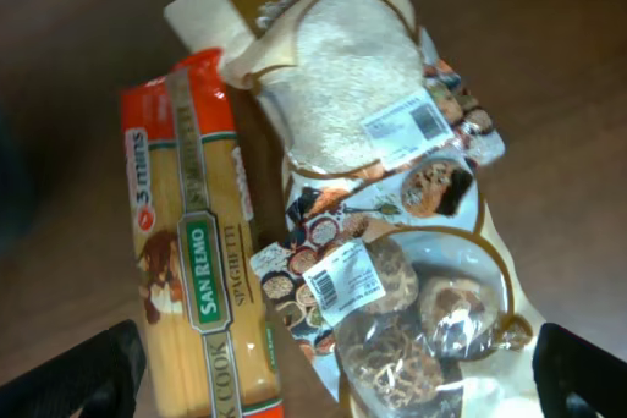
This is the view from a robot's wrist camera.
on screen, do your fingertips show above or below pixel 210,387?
The fingertips appear above pixel 210,387 in the picture.
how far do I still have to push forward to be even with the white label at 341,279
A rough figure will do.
14cm in the pointing direction.
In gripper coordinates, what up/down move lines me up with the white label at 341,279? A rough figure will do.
The gripper should go 8cm down.
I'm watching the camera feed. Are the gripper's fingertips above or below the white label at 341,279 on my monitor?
The gripper's fingertips appear below the white label at 341,279 in the image.
